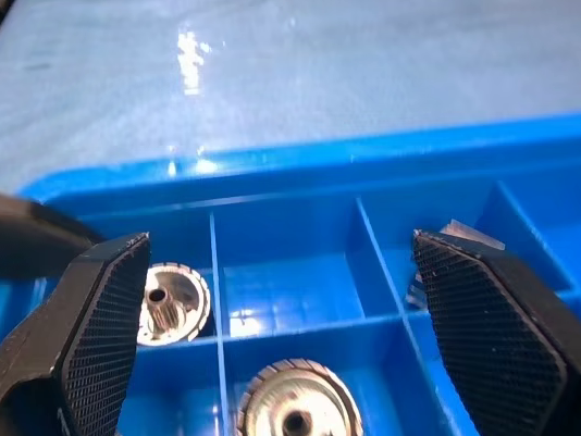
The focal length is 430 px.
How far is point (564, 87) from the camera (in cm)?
28.1
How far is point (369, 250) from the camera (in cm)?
15.6
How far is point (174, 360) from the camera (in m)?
0.141
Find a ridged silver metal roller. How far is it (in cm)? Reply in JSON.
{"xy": [298, 410], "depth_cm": 13.1}
